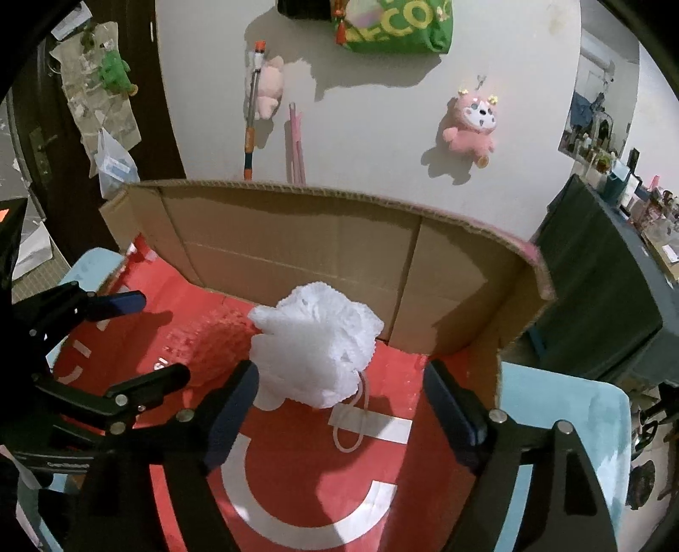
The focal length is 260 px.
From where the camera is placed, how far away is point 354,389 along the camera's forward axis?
0.156m

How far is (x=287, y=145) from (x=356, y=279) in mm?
997

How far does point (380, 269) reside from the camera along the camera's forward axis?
16.6 centimetres

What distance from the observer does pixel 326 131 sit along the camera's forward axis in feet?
2.783

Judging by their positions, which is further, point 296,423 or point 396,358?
point 396,358

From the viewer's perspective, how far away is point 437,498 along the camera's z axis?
126mm

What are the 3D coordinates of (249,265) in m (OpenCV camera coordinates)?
(-0.076, -0.025, 0.209)

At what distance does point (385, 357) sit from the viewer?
0.727 feet

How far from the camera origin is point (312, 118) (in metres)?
0.815

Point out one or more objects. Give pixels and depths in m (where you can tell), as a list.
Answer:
- box floor [322, 480]: 0.158 m
- pink sponge [221, 344]: 0.183 m
- green bag [399, 25]

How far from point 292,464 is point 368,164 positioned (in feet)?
3.221

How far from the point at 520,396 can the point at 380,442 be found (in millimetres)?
146

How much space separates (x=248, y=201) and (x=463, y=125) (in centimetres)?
77.2

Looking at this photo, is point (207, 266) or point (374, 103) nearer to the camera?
point (207, 266)

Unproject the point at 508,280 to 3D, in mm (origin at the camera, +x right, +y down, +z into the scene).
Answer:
(101, -8, 133)

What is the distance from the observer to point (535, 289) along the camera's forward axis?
0.109 meters

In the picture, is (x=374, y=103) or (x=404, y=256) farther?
(x=374, y=103)

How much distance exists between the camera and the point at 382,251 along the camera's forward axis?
15.3 centimetres
